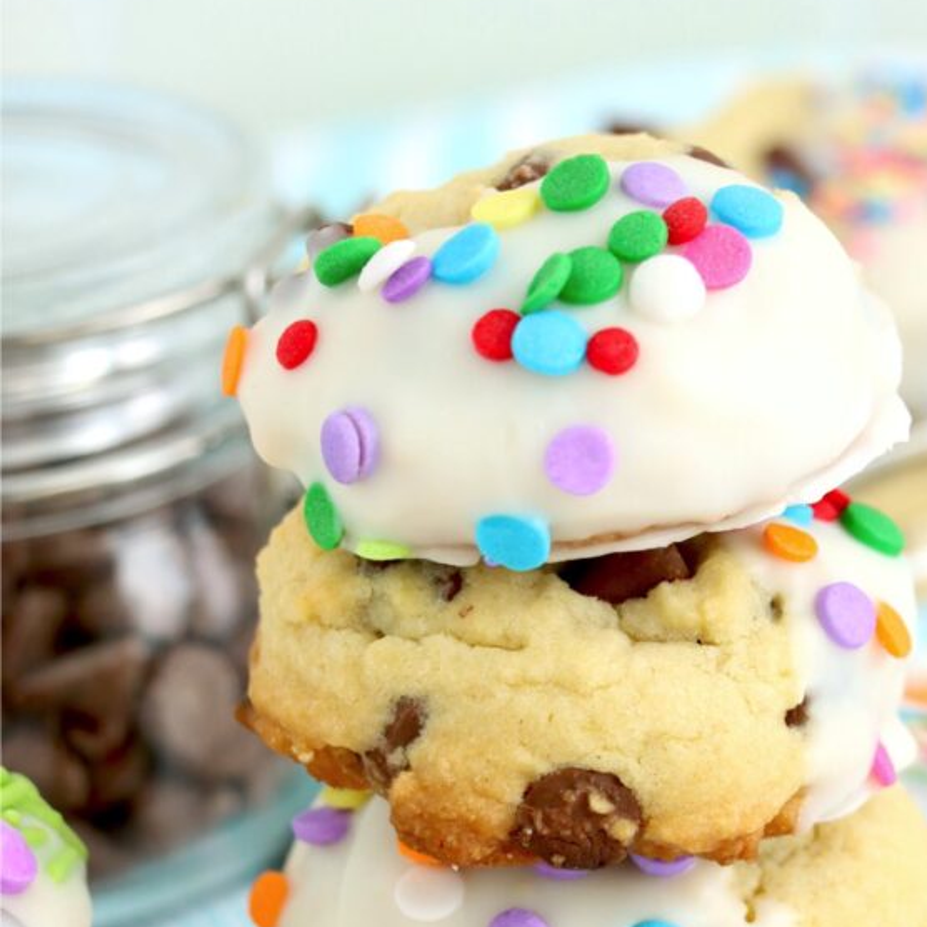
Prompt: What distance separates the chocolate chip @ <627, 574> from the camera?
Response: 34.6 cm

